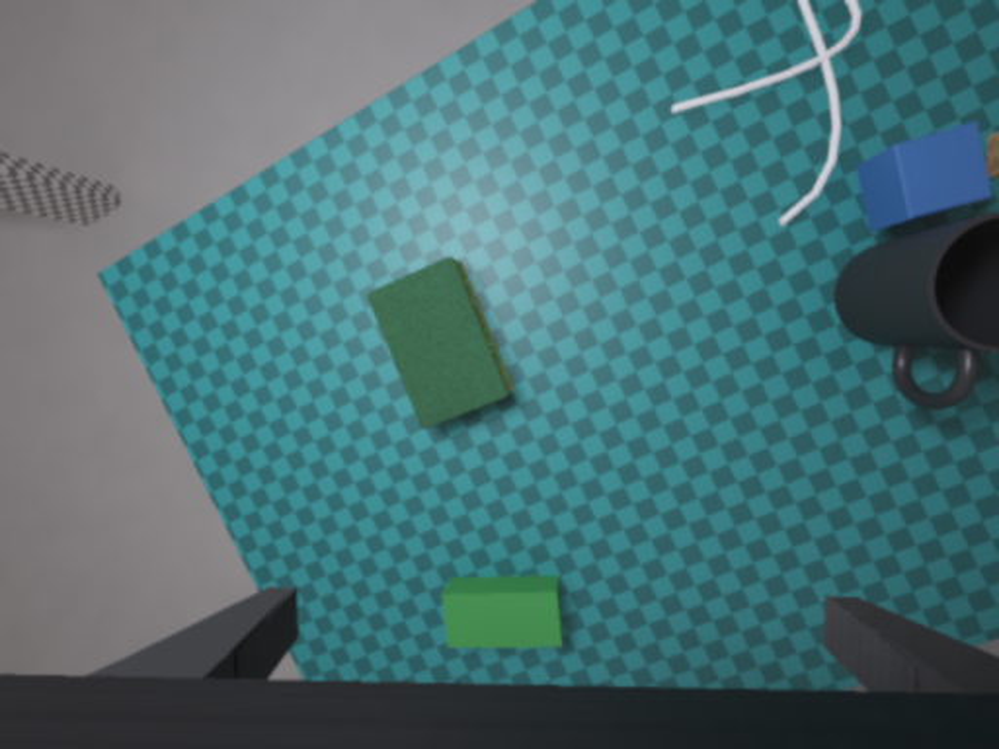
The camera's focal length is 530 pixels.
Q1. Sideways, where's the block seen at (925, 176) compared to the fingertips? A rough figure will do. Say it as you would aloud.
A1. Right by twenty-four centimetres

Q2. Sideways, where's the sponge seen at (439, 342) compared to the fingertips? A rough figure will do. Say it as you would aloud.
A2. Left by six centimetres

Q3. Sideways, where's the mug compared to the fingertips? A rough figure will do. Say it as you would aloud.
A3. Right by twenty-one centimetres

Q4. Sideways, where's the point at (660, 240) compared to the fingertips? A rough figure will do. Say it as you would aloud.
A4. Right by ten centimetres

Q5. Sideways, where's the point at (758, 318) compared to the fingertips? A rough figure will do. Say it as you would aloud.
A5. Right by seventeen centimetres

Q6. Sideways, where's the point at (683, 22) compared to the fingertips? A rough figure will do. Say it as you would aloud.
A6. Right by eleven centimetres

